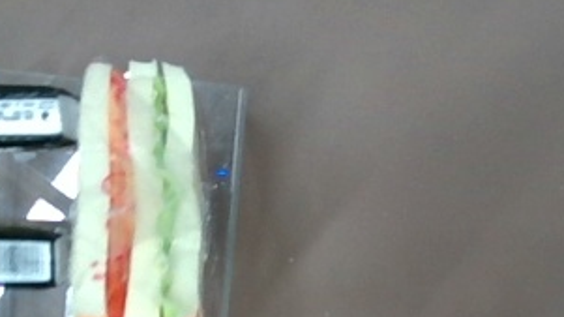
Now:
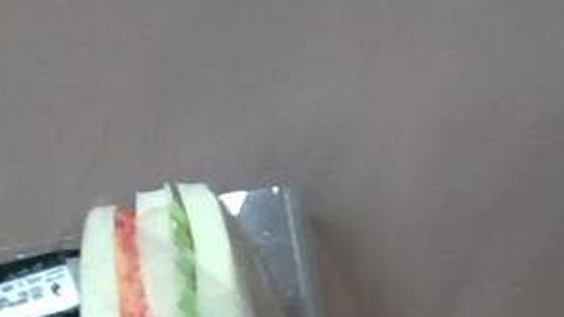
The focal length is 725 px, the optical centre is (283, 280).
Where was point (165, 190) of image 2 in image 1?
[152, 64]
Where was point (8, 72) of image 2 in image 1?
out of view
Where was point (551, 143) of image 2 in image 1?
[443, 108]
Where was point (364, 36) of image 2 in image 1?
out of view
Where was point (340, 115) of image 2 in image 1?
[289, 37]
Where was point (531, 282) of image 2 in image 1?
[398, 211]
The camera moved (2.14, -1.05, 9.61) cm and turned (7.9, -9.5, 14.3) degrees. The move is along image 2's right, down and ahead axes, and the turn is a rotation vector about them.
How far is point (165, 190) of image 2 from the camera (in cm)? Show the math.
Match in image 1: (152, 64)
Lens distortion: small
Without the rotation = (152, 64) rotated by (-7.9, 9.5, -14.3) degrees = (240, 194)
Shift in x = 240 - 165 = 75 px
Pixels from centre = 240 - 283 = -43 px
Depth = (focal length · move right - pixels from centre · move ahead) / shift = (725 · 2.14 - (-43) · 9.61) / 75 = (1551.5 - (-413.23)) / 75 = 1964.73 / 75 = 26.2 cm
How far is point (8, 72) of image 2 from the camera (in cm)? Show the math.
Match in image 1: out of view, so can't triangulate
Depth by eye ≈ 42.6 cm
